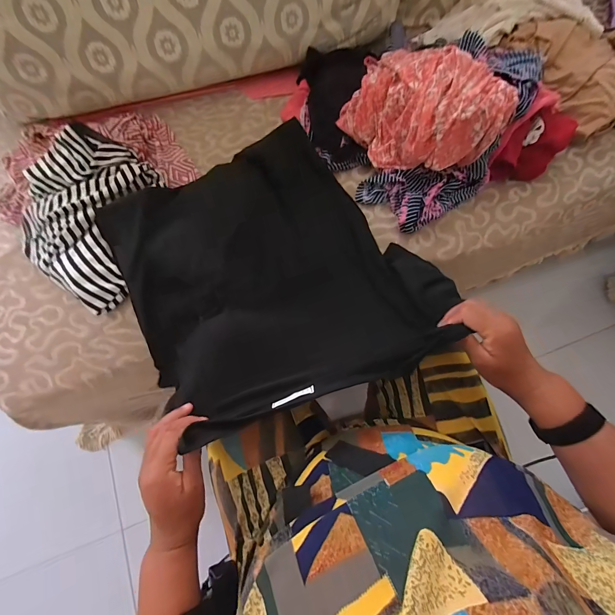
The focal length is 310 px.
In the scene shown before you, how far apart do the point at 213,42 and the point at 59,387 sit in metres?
0.664

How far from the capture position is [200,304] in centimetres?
49.0

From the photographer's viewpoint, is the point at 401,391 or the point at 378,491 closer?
the point at 378,491

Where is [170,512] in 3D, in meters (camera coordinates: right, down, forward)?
(-0.144, 0.216, 0.322)

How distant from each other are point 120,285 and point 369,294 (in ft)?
1.300

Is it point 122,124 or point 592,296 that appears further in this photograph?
point 592,296

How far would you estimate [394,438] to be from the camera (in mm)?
390

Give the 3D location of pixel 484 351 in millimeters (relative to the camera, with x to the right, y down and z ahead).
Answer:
(207, 51, 356)

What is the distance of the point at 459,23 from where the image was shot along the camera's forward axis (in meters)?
0.623

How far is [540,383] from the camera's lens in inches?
13.32

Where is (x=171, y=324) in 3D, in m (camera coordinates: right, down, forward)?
(-0.217, 0.028, 0.486)

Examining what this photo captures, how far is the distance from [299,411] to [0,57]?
759mm

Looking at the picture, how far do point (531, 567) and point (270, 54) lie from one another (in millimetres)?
814

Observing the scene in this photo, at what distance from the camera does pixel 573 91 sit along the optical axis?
1.797 feet

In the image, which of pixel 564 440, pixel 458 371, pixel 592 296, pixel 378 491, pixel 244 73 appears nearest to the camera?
pixel 378 491

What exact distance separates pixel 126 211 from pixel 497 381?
1.913ft

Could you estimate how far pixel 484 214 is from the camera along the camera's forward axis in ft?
1.851

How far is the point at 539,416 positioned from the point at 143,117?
0.811 m

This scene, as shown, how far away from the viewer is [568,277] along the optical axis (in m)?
0.904

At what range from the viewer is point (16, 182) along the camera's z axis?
0.558 meters

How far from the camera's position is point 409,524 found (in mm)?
248

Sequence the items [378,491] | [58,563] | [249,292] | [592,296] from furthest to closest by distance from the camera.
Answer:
[58,563]
[592,296]
[249,292]
[378,491]

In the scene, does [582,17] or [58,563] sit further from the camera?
[58,563]
